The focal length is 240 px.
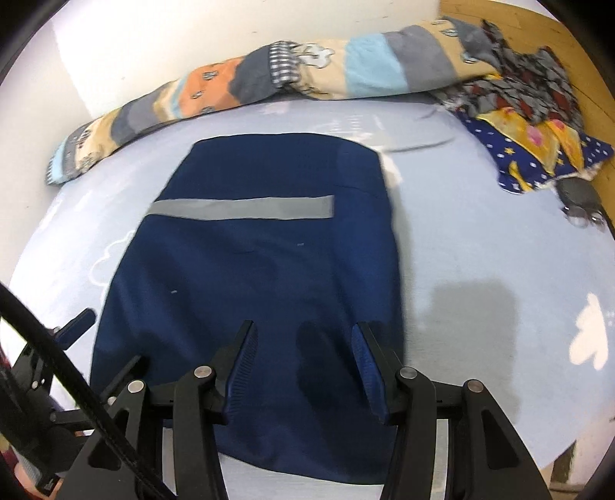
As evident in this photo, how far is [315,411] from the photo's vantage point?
12.2 centimetres

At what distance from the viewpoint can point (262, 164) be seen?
230 mm

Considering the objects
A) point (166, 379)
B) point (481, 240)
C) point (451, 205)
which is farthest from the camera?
point (451, 205)

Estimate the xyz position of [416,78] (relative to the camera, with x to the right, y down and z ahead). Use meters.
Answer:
(0.232, -0.384, 0.330)

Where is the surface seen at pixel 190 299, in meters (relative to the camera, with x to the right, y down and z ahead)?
(-0.086, 0.026, 0.164)

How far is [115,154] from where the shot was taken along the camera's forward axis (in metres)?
0.541

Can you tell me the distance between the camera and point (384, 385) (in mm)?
71

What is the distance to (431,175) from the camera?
0.258 m

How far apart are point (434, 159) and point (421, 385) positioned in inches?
12.58

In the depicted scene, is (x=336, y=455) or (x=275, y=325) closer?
(x=336, y=455)

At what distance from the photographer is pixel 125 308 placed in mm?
163

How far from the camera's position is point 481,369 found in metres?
0.137

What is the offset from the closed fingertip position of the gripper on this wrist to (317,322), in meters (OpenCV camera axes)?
(0.008, 0.001, 0.021)

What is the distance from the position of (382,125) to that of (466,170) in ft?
0.529

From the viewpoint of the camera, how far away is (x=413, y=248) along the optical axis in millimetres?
207

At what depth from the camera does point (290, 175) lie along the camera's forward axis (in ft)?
0.706

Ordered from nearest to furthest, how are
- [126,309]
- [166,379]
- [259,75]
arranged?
[166,379] → [126,309] → [259,75]

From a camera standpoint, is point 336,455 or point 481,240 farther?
point 481,240

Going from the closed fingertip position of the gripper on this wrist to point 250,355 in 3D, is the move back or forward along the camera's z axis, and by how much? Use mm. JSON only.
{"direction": "back", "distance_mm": 30}

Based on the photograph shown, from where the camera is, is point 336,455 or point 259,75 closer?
point 336,455

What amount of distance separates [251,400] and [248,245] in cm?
11.6

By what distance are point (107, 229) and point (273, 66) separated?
1.517 feet

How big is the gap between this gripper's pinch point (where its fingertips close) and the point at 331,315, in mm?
28

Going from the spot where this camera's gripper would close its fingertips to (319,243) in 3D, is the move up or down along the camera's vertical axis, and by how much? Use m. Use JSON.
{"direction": "up", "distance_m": 0.053}

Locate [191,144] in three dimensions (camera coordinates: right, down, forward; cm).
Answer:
(-23.6, -25.4, 41.0)

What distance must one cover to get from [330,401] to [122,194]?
0.510m

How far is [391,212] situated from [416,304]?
79mm
